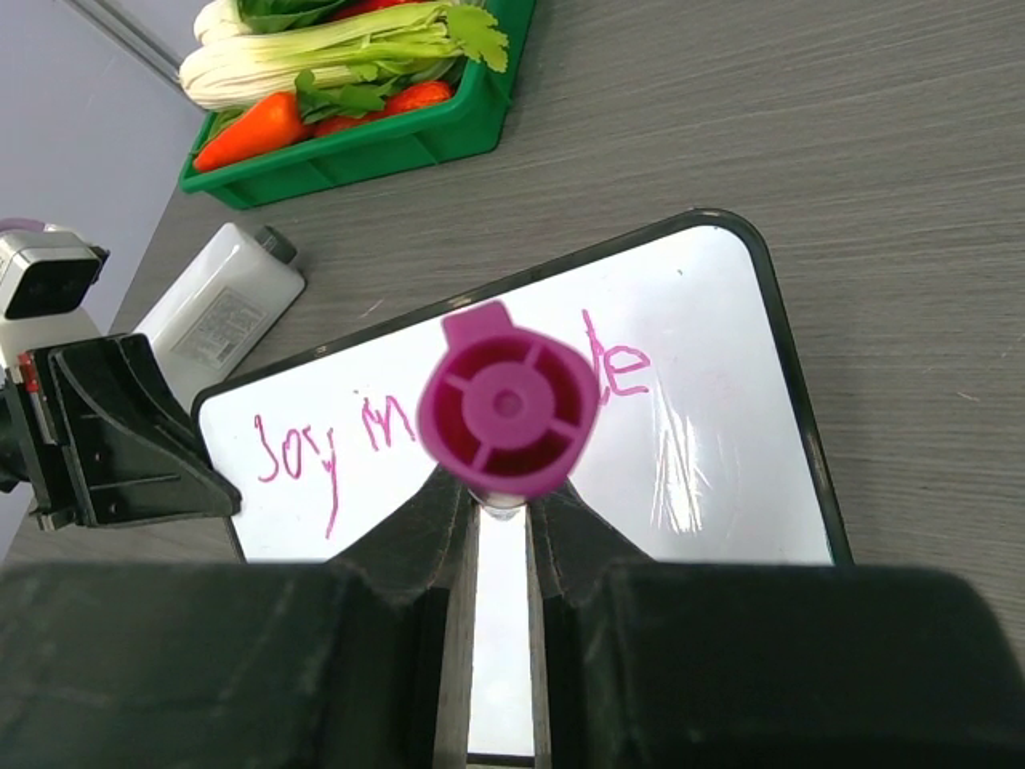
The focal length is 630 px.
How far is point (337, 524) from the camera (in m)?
0.303
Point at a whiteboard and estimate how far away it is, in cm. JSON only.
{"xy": [702, 463], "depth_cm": 22.3}
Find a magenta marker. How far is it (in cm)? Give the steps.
Position in the image: (506, 412)
Edge pixels: (437, 367), (577, 458)
Size in the image = √((577 − 437)² + (458 − 367)²) = 167 px
Actual size ≈ 1.6 cm
Distance = focal length × actual size ÷ size in the image = 630 × 1.6 ÷ 167 = 6.0 cm
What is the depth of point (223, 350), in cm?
54.4
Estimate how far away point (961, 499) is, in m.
0.261
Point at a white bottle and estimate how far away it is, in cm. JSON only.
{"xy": [241, 284], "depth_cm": 51.7}
